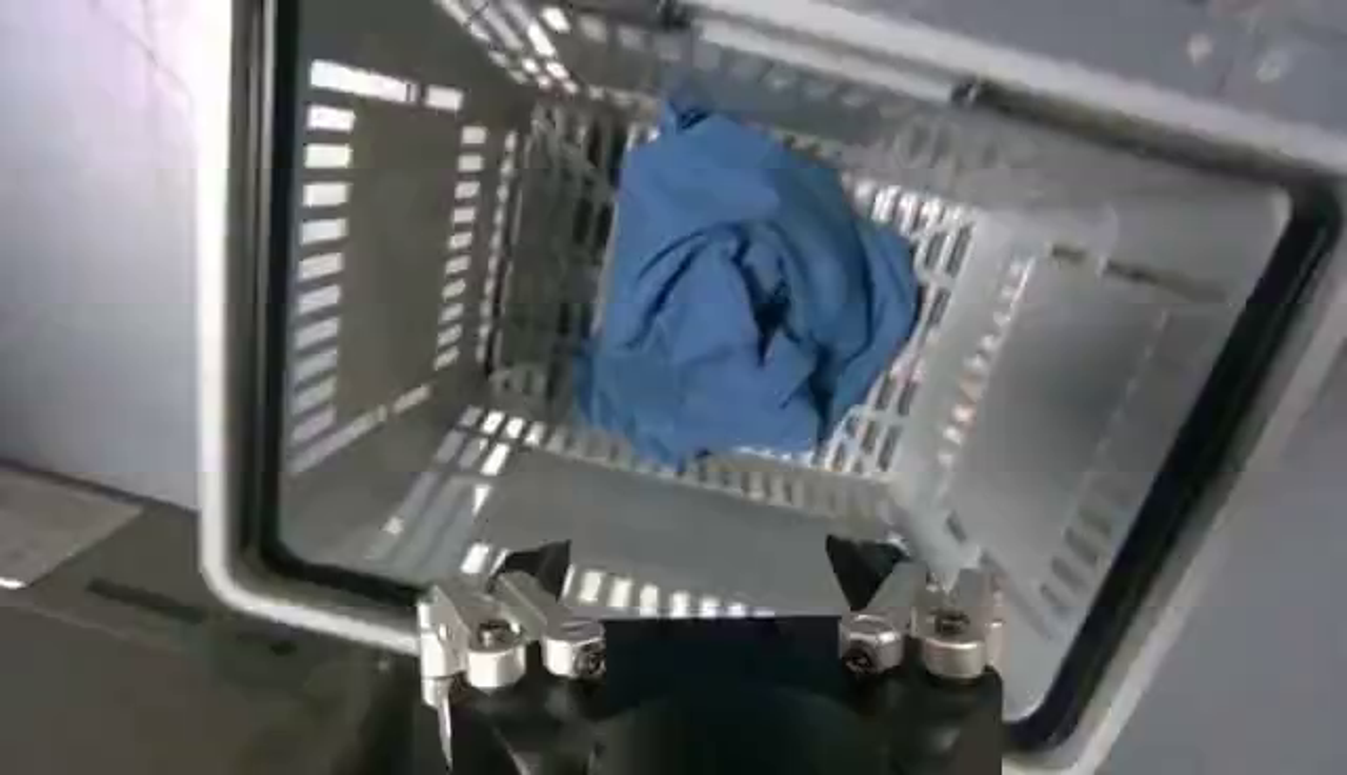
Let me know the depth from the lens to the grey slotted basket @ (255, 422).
It's about 11.3 inches away.

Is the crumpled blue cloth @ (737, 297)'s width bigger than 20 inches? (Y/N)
N

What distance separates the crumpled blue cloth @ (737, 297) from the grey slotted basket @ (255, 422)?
Approximately 8.9 inches.

